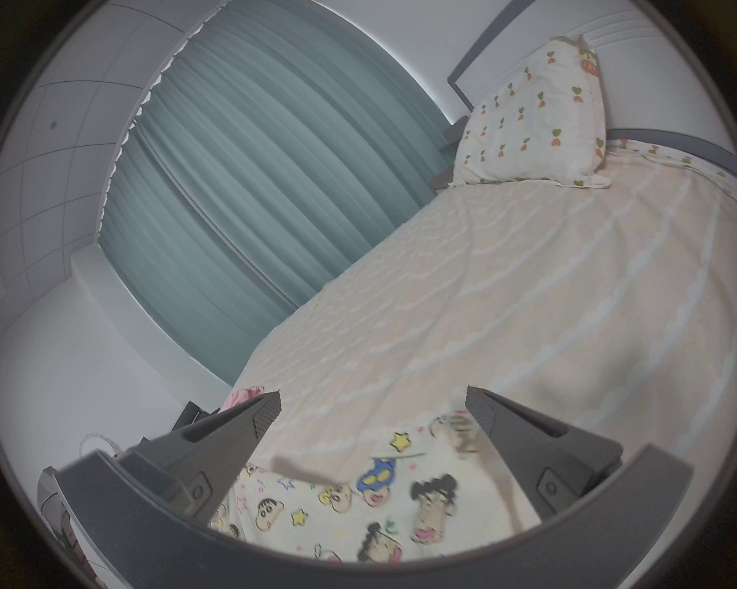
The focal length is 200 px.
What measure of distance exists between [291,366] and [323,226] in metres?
0.967

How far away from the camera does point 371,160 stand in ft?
3.571

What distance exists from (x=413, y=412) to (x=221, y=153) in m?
1.741

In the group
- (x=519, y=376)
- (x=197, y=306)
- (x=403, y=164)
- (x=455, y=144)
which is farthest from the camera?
(x=197, y=306)

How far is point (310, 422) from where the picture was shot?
0.319 meters

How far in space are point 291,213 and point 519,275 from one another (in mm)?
1333

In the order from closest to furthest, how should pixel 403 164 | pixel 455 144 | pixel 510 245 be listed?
pixel 510 245, pixel 455 144, pixel 403 164

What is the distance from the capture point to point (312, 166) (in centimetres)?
109.7

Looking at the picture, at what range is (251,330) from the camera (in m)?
1.690

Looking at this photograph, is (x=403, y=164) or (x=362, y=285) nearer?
(x=362, y=285)

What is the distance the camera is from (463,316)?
264 millimetres

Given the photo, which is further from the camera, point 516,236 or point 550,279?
point 516,236

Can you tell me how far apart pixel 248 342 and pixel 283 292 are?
773mm

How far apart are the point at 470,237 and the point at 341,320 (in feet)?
1.335

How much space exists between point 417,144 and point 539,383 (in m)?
1.412

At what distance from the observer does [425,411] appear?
0.202 meters

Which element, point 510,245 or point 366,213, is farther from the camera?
point 366,213

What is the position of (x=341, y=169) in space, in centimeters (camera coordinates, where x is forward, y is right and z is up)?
(111.1, -17.0, 77.9)

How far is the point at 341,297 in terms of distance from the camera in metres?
0.750

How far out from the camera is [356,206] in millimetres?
1220

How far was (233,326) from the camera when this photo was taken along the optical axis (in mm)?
1666

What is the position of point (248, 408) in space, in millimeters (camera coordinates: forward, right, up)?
(65, -47, -45)

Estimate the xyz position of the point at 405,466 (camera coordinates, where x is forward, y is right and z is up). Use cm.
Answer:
(16.2, 3.8, -17.5)
